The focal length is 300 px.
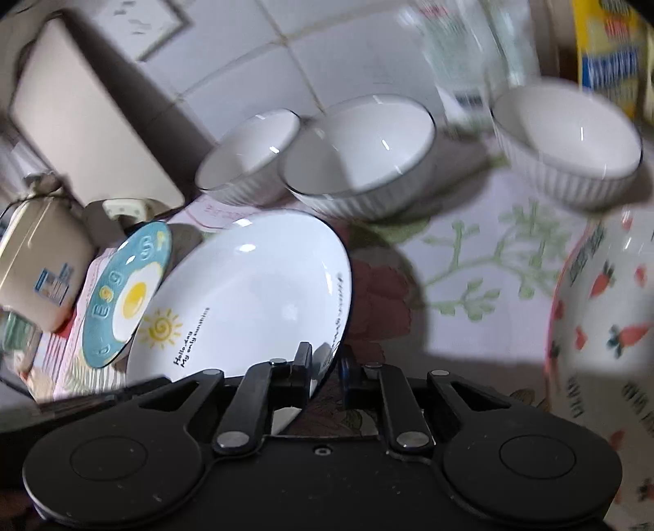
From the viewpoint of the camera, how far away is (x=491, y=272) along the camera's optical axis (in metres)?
0.17

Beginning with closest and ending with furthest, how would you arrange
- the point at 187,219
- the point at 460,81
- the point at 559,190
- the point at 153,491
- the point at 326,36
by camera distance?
the point at 153,491, the point at 559,190, the point at 460,81, the point at 326,36, the point at 187,219

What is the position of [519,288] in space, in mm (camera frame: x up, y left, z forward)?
(-3, -119, 156)

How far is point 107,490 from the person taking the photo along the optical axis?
3.4 cm

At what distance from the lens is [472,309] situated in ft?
0.54

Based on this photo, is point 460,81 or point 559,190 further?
point 460,81

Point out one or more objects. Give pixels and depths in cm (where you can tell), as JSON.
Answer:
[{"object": "beige appliance", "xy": [41, 262]}, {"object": "cutting board", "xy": [90, 114], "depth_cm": 26.0}, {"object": "carrot-patterned plate", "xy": [605, 319]}]

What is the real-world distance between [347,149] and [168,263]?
8.02 inches

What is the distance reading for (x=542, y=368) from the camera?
129 millimetres

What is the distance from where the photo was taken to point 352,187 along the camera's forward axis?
255mm

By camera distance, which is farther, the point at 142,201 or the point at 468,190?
the point at 142,201

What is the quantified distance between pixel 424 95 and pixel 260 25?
0.17 meters

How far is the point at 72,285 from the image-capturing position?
436mm

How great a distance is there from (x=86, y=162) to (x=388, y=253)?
45.3 cm

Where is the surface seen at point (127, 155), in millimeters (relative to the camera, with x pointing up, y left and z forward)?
(168, 252, 311)

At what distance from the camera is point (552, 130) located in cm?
16.4

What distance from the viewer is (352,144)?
0.788 feet

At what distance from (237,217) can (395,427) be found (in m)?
0.29
